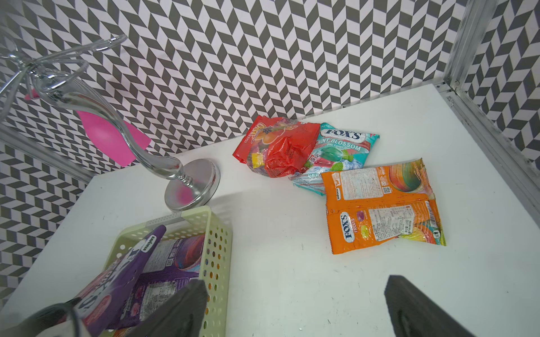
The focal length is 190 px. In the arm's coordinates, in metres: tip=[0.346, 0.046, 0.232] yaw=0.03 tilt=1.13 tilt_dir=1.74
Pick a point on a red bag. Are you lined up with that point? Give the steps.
Red bag: at (277, 148)
Going straight down, the gripper lands at: (328, 311)
Offset right in the image ≈ -0.060 m
Offset up in the image ≈ 0.257 m
Image right, in the arm's axes = (cos(yaw), sin(yaw)) = (cos(0.03), sin(0.03)) = (1.000, 0.030)
Image up, in the arm's axes = (-sin(yaw), cos(yaw)) = (-0.030, 1.000)
Move = offset right · image right + offset up · image up = -0.060 · (1.000, 0.030) + 0.257 · (-0.030, 1.000) = (-0.068, 0.255) m
Goal = tip + move = (0.346, 0.046) + (-0.068, 0.255) = (0.278, 0.301) m
Distance to move = √((-0.068)² + 0.255²) = 0.264 m
Lined up (within 0.02 m)? 0.264 ≥ 0.02, so no
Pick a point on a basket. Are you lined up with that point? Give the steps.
Basket: at (217, 224)
Going straight down, the gripper lands at: (328, 311)
Offset right in the image ≈ -0.174 m
Offset up in the image ≈ 0.118 m
Image right, in the arm's axes = (cos(yaw), sin(yaw)) = (cos(0.03), sin(0.03)) = (1.000, 0.030)
Image up, in the arm's axes = (-sin(yaw), cos(yaw)) = (-0.030, 1.000)
Move = offset right · image right + offset up · image up = -0.174 · (1.000, 0.030) + 0.118 · (-0.030, 1.000) = (-0.178, 0.113) m
Goal = tip + move = (0.346, 0.046) + (-0.178, 0.113) = (0.168, 0.159) m
Distance to move = √((-0.178)² + 0.113²) = 0.211 m
Lined up (within 0.02 m)? 0.211 ≥ 0.02, so no
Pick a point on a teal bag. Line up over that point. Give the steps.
Teal bag: at (341, 146)
Going straight down, the gripper lands at: (328, 311)
Offset right in the image ≈ 0.066 m
Offset up in the image ≈ 0.259 m
Image right, in the arm's axes = (cos(yaw), sin(yaw)) = (cos(0.03), sin(0.03)) = (1.000, 0.030)
Image up, in the arm's axes = (-sin(yaw), cos(yaw)) = (-0.030, 1.000)
Move = offset right · image right + offset up · image up = 0.066 · (1.000, 0.030) + 0.259 · (-0.030, 1.000) = (0.058, 0.261) m
Goal = tip + move = (0.346, 0.046) + (0.058, 0.261) = (0.404, 0.307) m
Distance to move = √(0.058² + 0.261²) = 0.267 m
Already lined up (within 0.02 m)? 0.267 ≥ 0.02, so no
